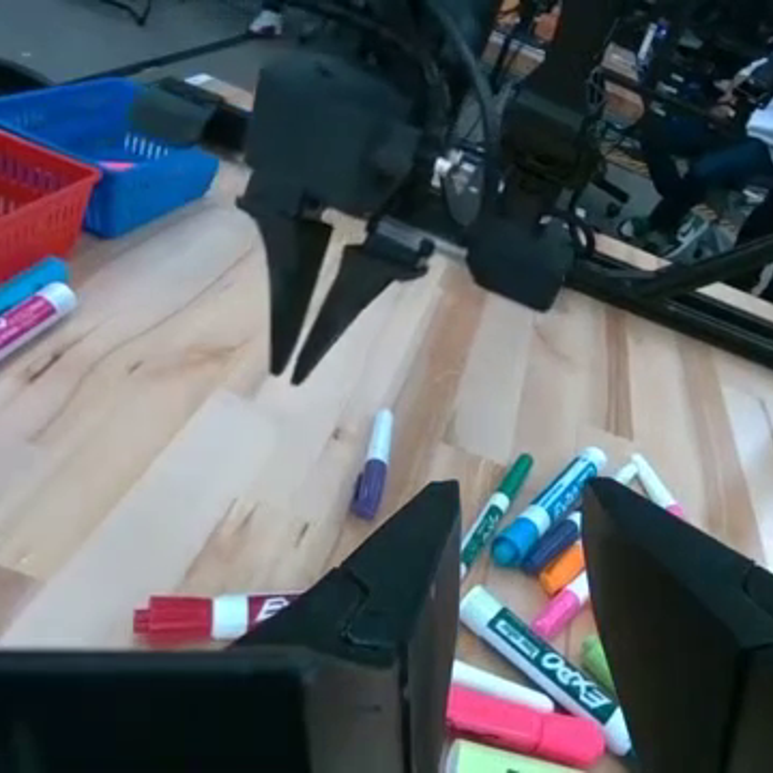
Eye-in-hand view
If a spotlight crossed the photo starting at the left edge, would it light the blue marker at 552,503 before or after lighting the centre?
after
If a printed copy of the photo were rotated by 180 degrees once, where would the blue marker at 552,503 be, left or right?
left
